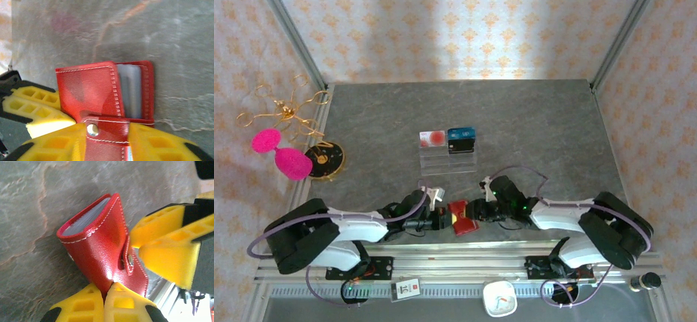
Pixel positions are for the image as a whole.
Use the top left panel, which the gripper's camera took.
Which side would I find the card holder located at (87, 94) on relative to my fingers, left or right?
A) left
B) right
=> A
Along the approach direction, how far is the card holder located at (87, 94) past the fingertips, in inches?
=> 0.7in.
